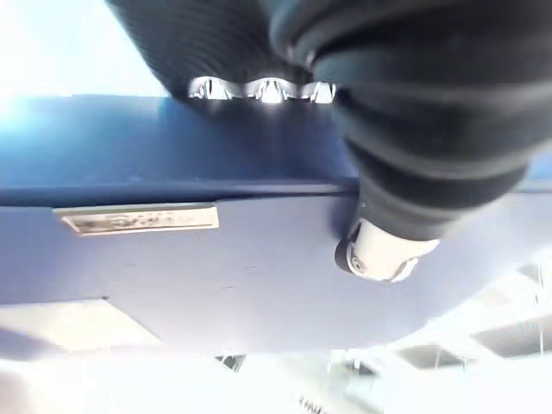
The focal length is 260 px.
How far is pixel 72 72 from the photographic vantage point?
0.14 meters

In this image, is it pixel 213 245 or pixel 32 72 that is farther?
pixel 32 72

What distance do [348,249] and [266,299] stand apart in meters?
0.07

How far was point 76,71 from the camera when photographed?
145 millimetres

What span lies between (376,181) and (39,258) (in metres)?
0.13

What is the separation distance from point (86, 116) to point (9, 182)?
33 millimetres

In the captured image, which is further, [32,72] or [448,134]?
[32,72]

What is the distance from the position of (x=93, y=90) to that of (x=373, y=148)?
167 mm

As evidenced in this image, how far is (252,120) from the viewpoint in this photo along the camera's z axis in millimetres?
100

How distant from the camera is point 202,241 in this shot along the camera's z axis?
3.93 inches

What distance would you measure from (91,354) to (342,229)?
0.789 ft

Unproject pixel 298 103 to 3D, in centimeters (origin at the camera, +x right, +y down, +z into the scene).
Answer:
(0.6, -4.5, 10.8)

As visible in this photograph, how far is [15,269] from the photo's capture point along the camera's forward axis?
10.8 centimetres

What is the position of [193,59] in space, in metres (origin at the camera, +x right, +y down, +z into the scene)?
(-0.026, -0.045, 0.076)

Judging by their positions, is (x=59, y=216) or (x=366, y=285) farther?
(x=366, y=285)

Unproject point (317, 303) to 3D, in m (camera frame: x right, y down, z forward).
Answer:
(0.022, 0.057, 0.169)

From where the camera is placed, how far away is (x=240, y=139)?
0.09m

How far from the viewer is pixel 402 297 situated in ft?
0.56

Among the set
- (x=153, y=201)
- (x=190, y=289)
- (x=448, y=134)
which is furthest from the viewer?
(x=190, y=289)

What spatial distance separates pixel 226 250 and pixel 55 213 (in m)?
0.06

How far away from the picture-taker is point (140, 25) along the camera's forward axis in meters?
0.06

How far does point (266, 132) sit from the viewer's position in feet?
0.32

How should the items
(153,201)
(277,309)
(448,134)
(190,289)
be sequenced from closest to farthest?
(448,134), (153,201), (190,289), (277,309)
